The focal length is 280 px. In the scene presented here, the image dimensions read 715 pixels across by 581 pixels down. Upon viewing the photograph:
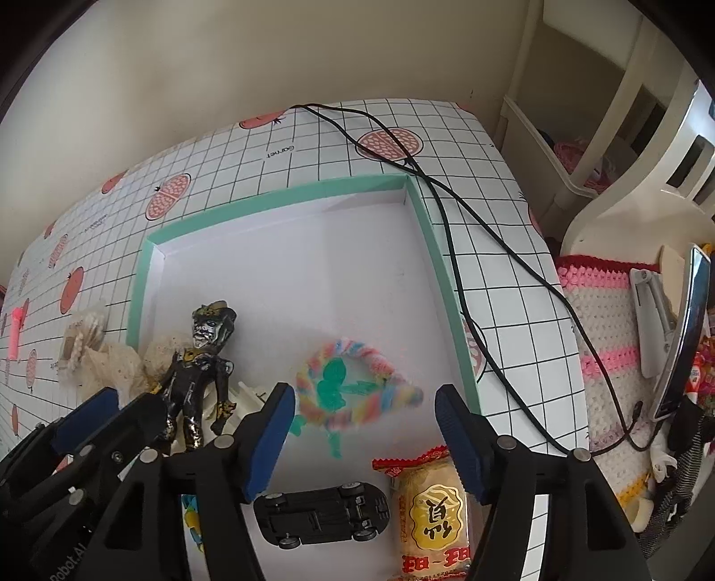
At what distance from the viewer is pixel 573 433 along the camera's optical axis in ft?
0.48

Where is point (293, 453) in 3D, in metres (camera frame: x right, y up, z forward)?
(-0.042, -0.085, 0.152)

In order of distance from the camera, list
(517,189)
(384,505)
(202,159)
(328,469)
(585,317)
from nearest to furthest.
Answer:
(384,505), (328,469), (585,317), (517,189), (202,159)

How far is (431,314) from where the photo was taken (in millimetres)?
178

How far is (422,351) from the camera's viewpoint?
0.17m

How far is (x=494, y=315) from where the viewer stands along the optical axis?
0.18 meters

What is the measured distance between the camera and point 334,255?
7.70 inches

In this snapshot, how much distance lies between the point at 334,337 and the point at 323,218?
3.79 inches

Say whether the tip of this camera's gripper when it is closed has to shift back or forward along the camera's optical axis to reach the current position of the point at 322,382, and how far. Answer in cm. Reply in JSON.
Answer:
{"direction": "forward", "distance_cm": 3.4}

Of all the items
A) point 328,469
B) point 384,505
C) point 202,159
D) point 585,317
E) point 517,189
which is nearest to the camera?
point 384,505

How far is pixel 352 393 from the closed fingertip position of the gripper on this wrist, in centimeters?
3.5

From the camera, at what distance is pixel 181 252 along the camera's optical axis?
0.20 meters

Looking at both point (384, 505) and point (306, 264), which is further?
point (306, 264)

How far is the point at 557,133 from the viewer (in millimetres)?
298

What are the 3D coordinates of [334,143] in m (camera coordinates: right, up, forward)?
(-0.029, 0.179, 0.246)

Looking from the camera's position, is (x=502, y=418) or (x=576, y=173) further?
(x=576, y=173)

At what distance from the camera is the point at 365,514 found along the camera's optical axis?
11.8cm

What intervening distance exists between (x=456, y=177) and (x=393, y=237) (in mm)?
99

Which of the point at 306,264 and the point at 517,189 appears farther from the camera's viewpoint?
the point at 517,189

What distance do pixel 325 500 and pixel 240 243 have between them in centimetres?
19.4

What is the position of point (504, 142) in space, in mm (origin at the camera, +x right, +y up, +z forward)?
(234, 285, 343)

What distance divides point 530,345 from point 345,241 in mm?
156

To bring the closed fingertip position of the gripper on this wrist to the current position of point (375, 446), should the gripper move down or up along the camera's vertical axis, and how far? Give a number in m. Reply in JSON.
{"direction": "down", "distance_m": 0.042}

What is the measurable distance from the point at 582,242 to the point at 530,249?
0.05 m

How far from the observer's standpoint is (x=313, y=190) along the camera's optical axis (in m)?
0.19

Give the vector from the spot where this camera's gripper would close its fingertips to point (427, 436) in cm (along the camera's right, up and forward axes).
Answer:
(3.9, -3.7, 2.4)

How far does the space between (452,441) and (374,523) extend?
3.00 inches
